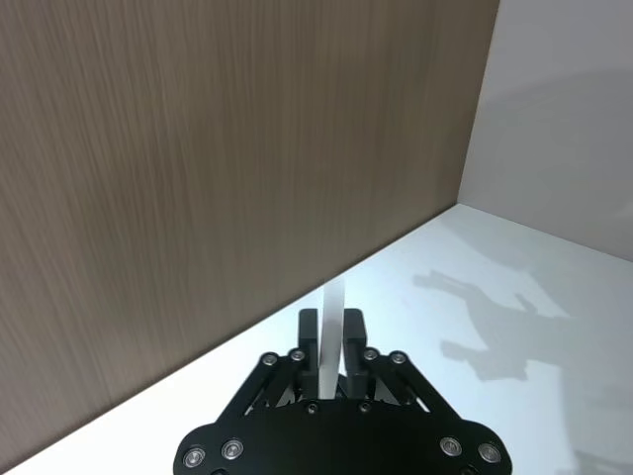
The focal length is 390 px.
Q1. Can you tell how far point (229,326) is from the camera?
A1. Point (229,326) sits 43.3 cm from the camera.

Q2. Which is nearer in depth, point (369,88) or point (49,93)?
A2. Between point (369,88) and point (49,93), the one closer to the camera is point (49,93).

Q3. Relative to the camera, is point (179,330) farther off than point (479,158)? Return a boolean.
A3. False

Q4. What's farther from the viewpoint: point (349,53) or point (381,250)?
A4. Of point (349,53) and point (381,250), the more remote from the camera is point (381,250).

Q5. Quick check: how far is point (369,88) from point (349,53)?
A5. distance from point (369,88) to point (349,53) is roughly 5.7 cm

